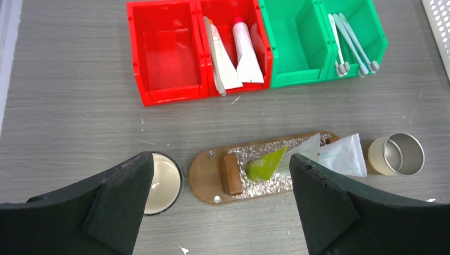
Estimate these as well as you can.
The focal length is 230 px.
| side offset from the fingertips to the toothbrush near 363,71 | 11.1 in to the right. |
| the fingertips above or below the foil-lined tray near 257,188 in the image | Above. |
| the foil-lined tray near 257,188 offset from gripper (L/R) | 2.0 in to the right. |
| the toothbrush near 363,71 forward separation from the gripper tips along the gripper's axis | 11.8 in. |
